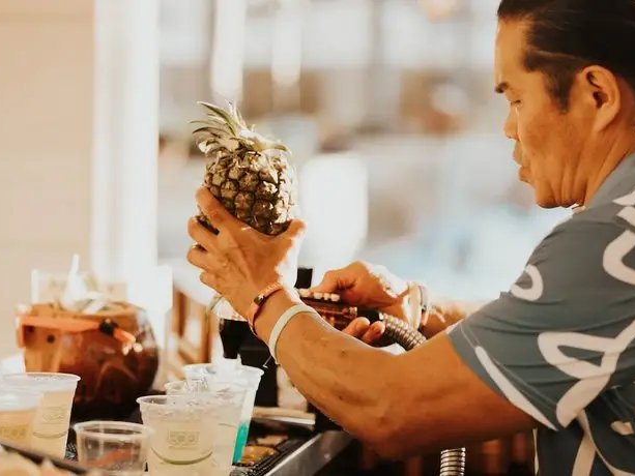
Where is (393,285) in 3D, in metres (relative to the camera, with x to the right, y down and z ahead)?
(0.16, 0.10, 2.14)

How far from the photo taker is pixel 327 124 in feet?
18.4

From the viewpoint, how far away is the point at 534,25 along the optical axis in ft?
4.75

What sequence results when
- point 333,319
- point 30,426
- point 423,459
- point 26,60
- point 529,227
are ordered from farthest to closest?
point 529,227 > point 26,60 > point 423,459 > point 333,319 > point 30,426

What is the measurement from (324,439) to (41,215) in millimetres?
1438

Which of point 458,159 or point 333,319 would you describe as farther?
point 458,159

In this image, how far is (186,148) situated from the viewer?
5706 millimetres

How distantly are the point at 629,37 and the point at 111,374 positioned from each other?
3.82 feet

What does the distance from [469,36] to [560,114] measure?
4155mm

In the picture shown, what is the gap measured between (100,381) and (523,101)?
3.29ft

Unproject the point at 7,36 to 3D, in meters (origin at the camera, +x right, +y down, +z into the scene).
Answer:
(-0.94, -0.61, 3.06)

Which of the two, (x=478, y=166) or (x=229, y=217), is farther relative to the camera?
(x=478, y=166)

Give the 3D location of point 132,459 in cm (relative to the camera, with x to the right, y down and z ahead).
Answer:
(-23, 28, 127)

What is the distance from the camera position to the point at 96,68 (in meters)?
3.04

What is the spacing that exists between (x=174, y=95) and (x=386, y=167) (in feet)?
4.14

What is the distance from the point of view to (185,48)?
5714mm

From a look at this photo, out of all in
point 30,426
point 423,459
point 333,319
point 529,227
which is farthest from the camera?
point 529,227

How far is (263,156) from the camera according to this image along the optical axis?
1652 millimetres

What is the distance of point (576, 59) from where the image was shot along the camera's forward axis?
1.42 metres

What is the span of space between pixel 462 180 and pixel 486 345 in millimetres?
4359

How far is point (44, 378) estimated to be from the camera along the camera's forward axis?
61.0 inches

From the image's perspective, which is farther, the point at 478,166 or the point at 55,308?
the point at 478,166

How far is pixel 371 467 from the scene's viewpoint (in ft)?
7.41
